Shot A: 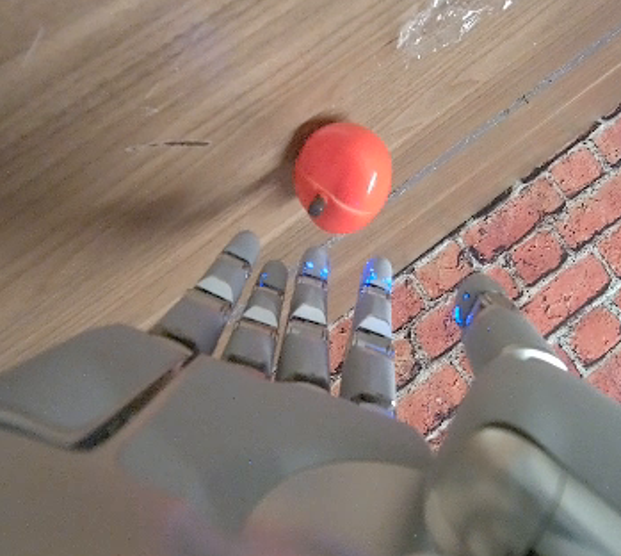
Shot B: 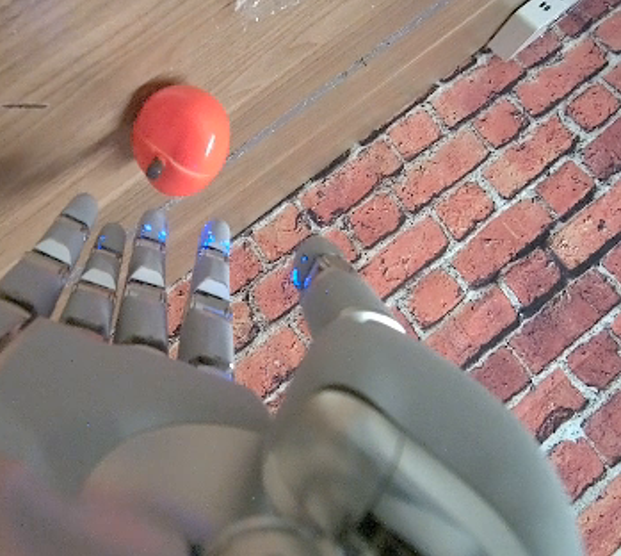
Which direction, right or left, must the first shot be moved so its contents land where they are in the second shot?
Left
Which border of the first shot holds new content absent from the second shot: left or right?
Left
